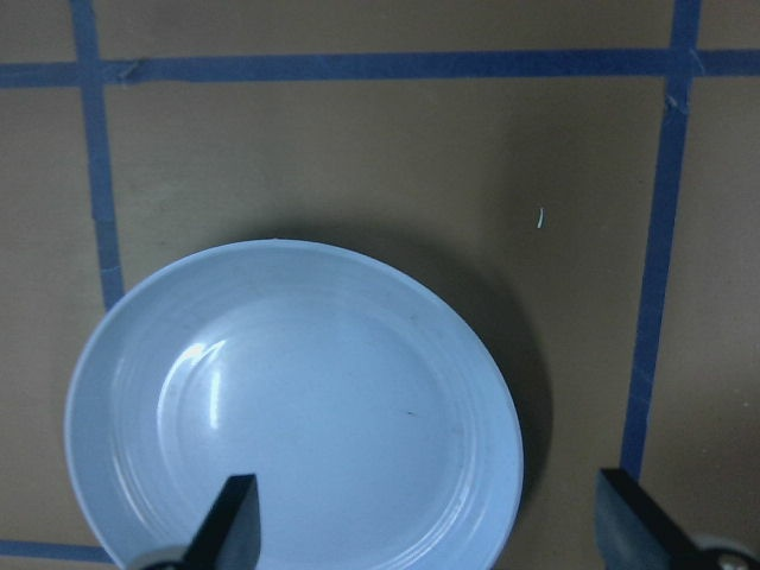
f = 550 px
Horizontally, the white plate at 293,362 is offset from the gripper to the left.
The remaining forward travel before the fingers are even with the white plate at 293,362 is 9.2 centimeters.
